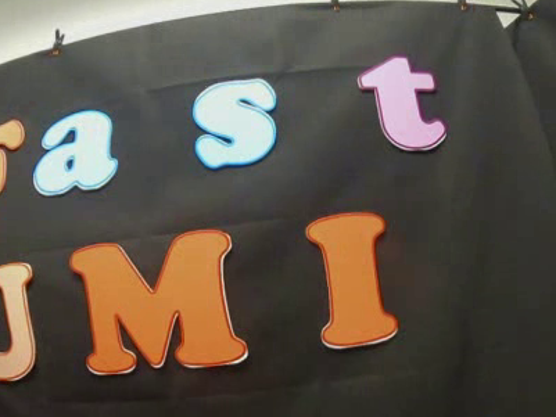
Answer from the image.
1. Who's farther from the camera here, the spot at (158, 0) or the spot at (501, 338)?
[A] the spot at (501, 338)
[B] the spot at (158, 0)
B
2. So how far away from us is the spot at (129, 137) in this picture?
[A] 2066 mm
[B] 1052 mm
[C] 535 mm
[D] 273 mm
B
3. If you measured straight from the spot at (501, 338) to the spot at (129, 137) with a ruler, what would you get?
[A] 1040 mm
[B] 565 mm
A
